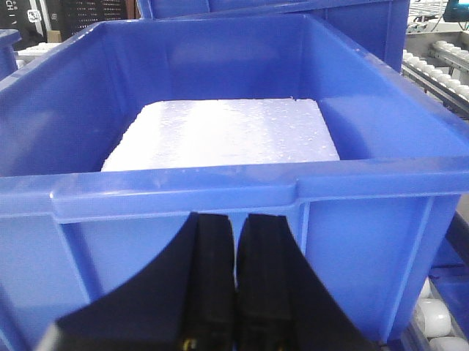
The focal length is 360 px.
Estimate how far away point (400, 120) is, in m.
0.280
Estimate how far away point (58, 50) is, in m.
0.430
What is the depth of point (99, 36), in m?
0.559
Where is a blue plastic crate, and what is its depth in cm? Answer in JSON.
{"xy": [368, 213], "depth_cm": 21.1}
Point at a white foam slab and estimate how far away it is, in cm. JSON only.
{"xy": [173, 134], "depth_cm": 43.1}
